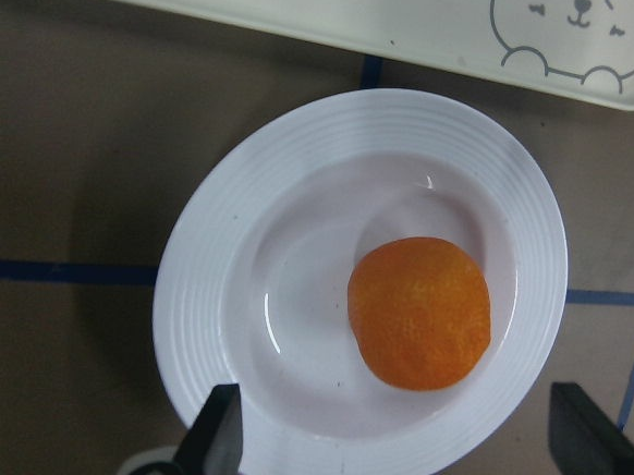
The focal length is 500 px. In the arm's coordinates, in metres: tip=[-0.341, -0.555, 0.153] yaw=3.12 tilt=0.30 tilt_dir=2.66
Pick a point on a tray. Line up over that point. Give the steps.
Tray: at (592, 25)
Going straight down, the gripper lands at: (314, 268)
Error right in the picture ≈ 0.178 m
Error up in the picture ≈ 0.133 m
Picture right, in the arm's axes = (cos(yaw), sin(yaw)) = (cos(3.12), sin(3.12)) = (-1.000, 0.022)
Picture up, in the arm's axes = (-sin(yaw), cos(yaw)) = (-0.022, -1.000)
Move = error right × picture right + error up × picture up = 0.178 × (-1.000, 0.022) + 0.133 × (-0.022, -1.000) = (-0.181, -0.129) m
Target = tip + move = (-0.341, -0.555) + (-0.181, -0.129) = (-0.522, -0.684) m
Length of the move = √((-0.181)² + (-0.129)²) = 0.222 m
Lined up before the move (within 0.02 m)? 0.222 ≥ 0.02, so no
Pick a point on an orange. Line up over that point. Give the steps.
Orange: at (419, 321)
Going straight down, the gripper lands at: (314, 268)
Error right in the picture ≈ 0.039 m
Error up in the picture ≈ -0.011 m
Picture right, in the arm's axes = (cos(yaw), sin(yaw)) = (cos(3.12), sin(3.12)) = (-1.000, 0.022)
Picture up, in the arm's axes = (-sin(yaw), cos(yaw)) = (-0.022, -1.000)
Move = error right × picture right + error up × picture up = 0.039 × (-1.000, 0.022) + (-0.011) × (-0.022, -1.000) = (-0.039, 0.012) m
Target = tip + move = (-0.341, -0.555) + (-0.039, 0.012) = (-0.380, -0.543) m
Length of the move = √((-0.039)² + 0.012²) = 0.041 m
Lined up before the move (within 0.02 m)? 0.041 ≥ 0.02, so no
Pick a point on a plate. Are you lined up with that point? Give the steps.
Plate: at (352, 172)
Going straight down, the gripper lands at: (314, 268)
Error right in the picture ≈ 0.019 m
Error up in the picture ≈ 0.053 m
Picture right, in the arm's axes = (cos(yaw), sin(yaw)) = (cos(3.12), sin(3.12)) = (-1.000, 0.022)
Picture up, in the arm's axes = (-sin(yaw), cos(yaw)) = (-0.022, -1.000)
Move = error right × picture right + error up × picture up = 0.019 × (-1.000, 0.022) + 0.053 × (-0.022, -1.000) = (-0.020, -0.053) m
Target = tip + move = (-0.341, -0.555) + (-0.020, -0.053) = (-0.361, -0.608) m
Length of the move = √((-0.020)² + (-0.053)²) = 0.057 m
Lined up (within 0.02 m)? 0.057 ≥ 0.02, so no
